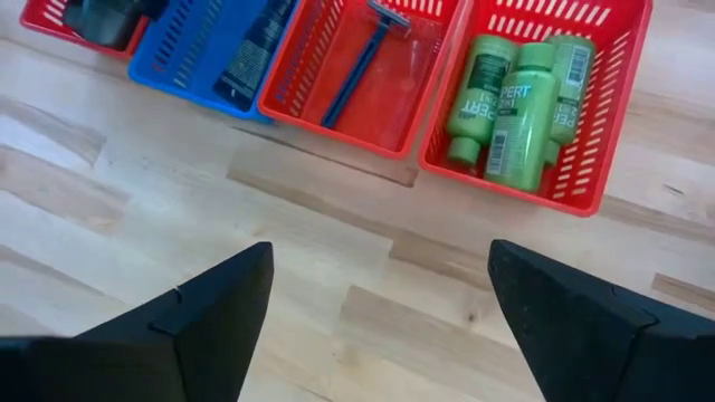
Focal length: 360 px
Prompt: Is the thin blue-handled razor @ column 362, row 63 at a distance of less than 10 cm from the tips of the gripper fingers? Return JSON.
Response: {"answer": false}

